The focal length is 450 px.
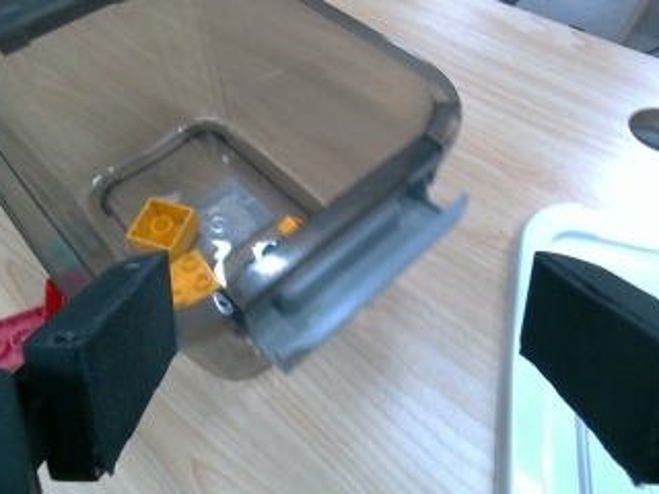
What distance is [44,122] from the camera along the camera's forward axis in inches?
10.93

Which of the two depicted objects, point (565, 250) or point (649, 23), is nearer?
point (565, 250)

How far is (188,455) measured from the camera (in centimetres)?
22.7

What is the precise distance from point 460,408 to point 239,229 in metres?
0.17

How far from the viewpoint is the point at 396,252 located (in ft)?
0.52

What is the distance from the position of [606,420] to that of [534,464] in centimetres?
17.2

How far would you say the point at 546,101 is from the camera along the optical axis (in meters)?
0.36

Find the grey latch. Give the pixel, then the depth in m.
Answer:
[361,278], 0.148 m

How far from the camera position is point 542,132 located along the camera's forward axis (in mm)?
345

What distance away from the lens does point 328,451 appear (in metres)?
0.23

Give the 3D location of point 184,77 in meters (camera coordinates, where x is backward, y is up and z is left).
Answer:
(-0.331, 0.127, 0.109)

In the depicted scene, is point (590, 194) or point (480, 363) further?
point (590, 194)

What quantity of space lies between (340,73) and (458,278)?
0.462ft

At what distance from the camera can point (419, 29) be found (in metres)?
0.41

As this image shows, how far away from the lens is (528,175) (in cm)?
32.3

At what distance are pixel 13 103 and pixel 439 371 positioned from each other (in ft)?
0.95

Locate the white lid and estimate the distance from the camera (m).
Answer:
[548, 422], 0.230 m

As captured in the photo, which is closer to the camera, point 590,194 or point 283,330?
point 283,330

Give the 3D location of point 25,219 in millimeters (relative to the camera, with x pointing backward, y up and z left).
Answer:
(-149, 10, 105)
